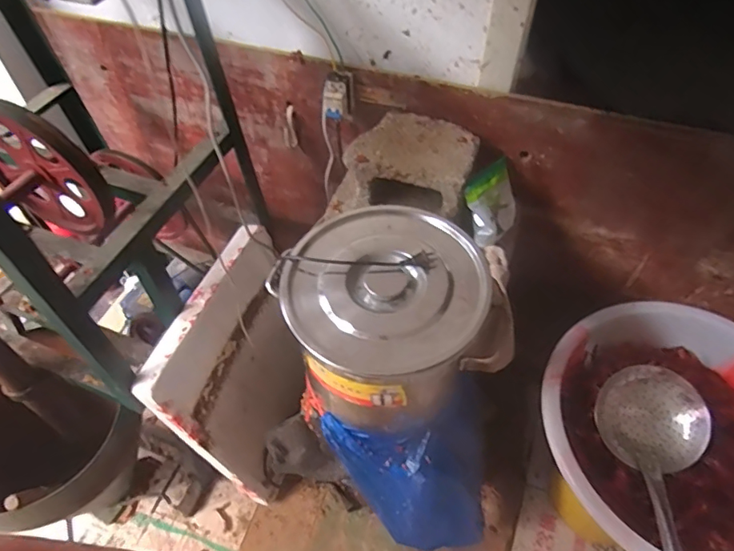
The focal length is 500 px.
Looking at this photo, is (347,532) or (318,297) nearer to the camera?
(318,297)

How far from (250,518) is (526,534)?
70.6 centimetres

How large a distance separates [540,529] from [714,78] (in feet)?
3.949

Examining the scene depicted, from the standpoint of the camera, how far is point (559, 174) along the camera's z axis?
3.329ft

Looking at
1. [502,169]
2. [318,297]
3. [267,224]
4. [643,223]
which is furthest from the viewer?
[267,224]

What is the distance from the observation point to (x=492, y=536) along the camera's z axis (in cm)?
125.6

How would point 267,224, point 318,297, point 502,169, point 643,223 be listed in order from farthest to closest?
1. point 267,224
2. point 643,223
3. point 502,169
4. point 318,297

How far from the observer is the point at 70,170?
0.928 meters

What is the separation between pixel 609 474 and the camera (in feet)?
3.076

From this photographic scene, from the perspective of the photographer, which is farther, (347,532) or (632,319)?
(347,532)

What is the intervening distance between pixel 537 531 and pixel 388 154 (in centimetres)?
101.5

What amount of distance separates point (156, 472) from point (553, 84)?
4.864 feet

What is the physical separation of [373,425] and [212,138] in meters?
0.613

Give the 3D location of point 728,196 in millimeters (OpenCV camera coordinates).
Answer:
(677, -148, 940)

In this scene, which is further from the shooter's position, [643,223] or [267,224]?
[267,224]

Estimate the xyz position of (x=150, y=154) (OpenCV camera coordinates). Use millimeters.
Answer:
(-607, -338, 1412)

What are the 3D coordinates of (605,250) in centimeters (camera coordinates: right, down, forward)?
(52.2, -5.5, 110.0)

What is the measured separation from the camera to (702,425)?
2.954 feet

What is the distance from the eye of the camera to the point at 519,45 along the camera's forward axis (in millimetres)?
875

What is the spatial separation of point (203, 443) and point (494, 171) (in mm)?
808

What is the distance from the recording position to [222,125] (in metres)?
1.055

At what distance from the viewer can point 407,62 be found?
981 millimetres

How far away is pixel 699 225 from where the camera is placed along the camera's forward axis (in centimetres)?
100.0
